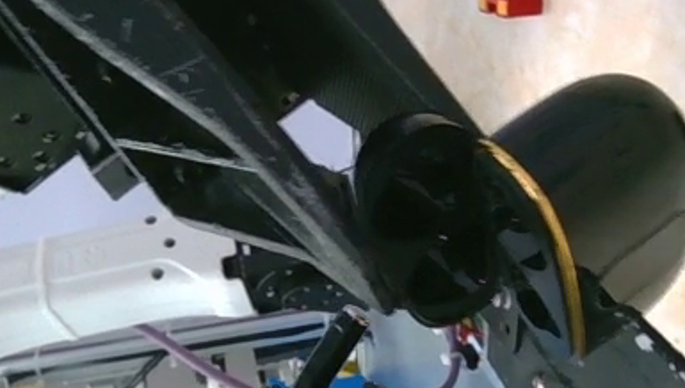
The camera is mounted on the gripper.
[request] What's the distance to the spot at pixel (381, 212) from the camera position? Use a full sentence.
[reply] The spot at pixel (381, 212) has a depth from the camera of 0.130 meters.
[request] From where this photo was taken, how far away is the spot at pixel (614, 111)? Use a full sentence.
[reply] The spot at pixel (614, 111) appears at a camera distance of 0.112 meters.
[request] Identify whichever of the spot at pixel (187, 22) and the spot at pixel (561, 200) lies farther from the camera. Use a full sentence.
[reply] Ranking the spot at pixel (187, 22) and the spot at pixel (561, 200) by depth, the farther comes out as the spot at pixel (187, 22).
